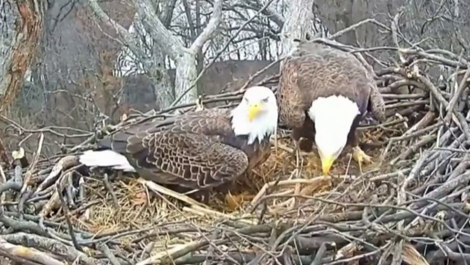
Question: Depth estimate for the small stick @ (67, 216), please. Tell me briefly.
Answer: Along the camera's viewing axis, the small stick @ (67, 216) is 277 cm out.

